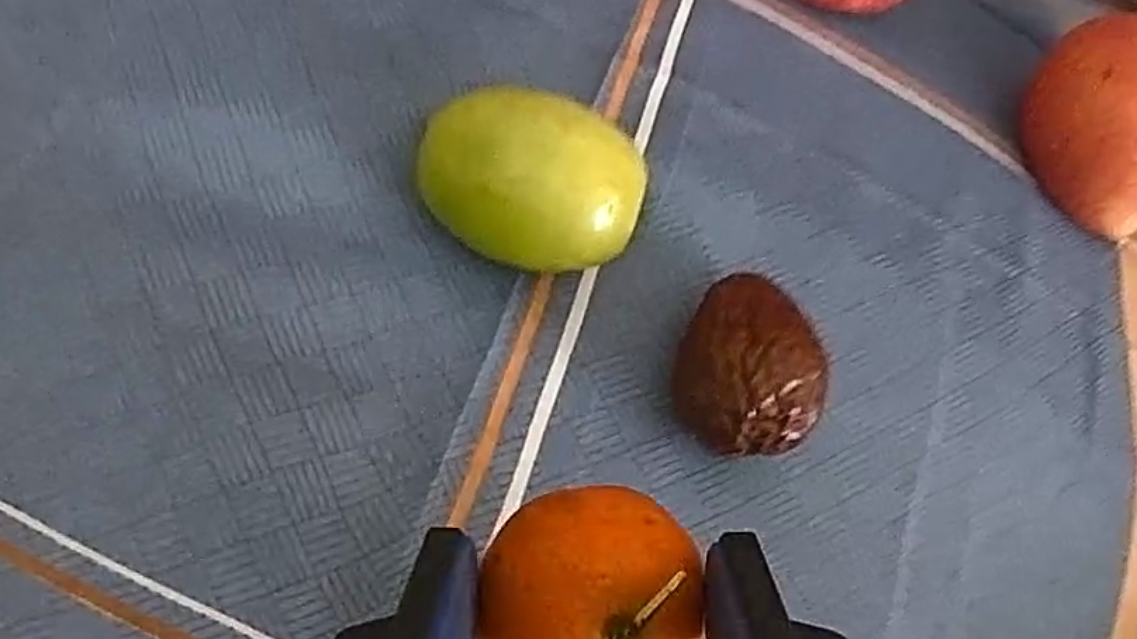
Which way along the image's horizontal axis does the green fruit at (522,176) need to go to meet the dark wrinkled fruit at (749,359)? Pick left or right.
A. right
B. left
A

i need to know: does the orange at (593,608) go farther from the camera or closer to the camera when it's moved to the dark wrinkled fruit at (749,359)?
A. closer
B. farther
B

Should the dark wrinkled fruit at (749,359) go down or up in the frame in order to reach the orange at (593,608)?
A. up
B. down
B

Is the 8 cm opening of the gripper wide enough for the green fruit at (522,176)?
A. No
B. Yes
B

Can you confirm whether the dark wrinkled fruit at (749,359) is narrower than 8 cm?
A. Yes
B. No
A

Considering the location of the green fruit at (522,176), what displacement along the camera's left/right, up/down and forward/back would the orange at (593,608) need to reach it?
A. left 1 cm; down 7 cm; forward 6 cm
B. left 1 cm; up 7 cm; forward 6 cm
B

